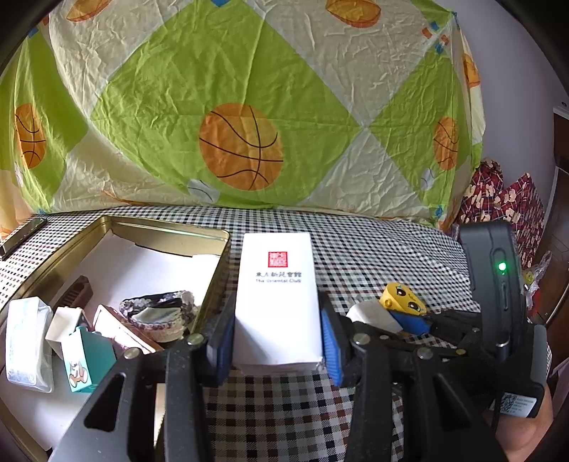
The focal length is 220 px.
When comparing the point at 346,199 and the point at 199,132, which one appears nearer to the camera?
the point at 199,132

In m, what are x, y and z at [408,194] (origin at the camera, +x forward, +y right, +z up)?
(0.476, 0.335, 0.125)

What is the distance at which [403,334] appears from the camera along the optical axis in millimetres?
193

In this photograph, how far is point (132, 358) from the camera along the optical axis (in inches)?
2.40

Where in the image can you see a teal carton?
(85,359)

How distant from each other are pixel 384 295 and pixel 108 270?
32.1cm

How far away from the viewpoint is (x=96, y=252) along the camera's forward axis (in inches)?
8.24

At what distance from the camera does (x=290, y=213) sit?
0.451 m

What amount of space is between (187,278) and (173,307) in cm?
8.8

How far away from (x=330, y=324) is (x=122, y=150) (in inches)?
16.77

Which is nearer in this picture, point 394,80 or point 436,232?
point 394,80

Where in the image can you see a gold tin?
[170,231]

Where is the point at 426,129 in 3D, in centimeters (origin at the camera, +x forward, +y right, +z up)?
(39.4, 37.3, 28.5)

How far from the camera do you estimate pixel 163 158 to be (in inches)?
12.85

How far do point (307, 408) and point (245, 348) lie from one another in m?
0.094

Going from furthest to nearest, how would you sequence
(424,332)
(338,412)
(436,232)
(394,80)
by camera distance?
1. (436,232)
2. (394,80)
3. (424,332)
4. (338,412)

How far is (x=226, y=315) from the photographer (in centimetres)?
9.5

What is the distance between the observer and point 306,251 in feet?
0.392

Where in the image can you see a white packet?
(23, 344)

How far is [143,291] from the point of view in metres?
0.195

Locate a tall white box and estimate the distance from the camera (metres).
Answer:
(277,295), 0.104 metres

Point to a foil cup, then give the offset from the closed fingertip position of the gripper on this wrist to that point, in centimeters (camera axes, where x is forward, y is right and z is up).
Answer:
(156, 312), offset (0.3, -8.7, -1.6)
